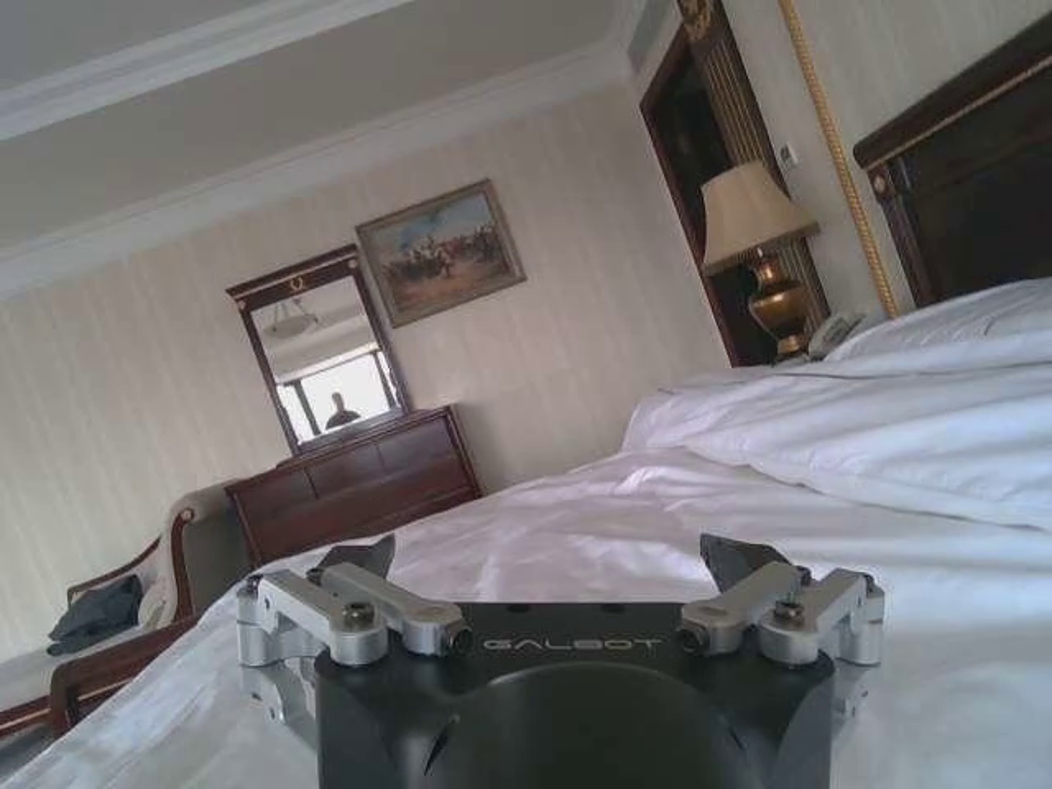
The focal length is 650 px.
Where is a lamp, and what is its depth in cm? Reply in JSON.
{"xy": [750, 217], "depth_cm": 226.1}
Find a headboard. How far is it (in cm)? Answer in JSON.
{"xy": [959, 168], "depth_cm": 160.5}
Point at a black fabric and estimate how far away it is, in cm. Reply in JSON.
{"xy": [104, 612], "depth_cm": 298.0}
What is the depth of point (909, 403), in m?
0.645
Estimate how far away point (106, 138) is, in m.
2.775
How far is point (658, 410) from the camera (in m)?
1.485
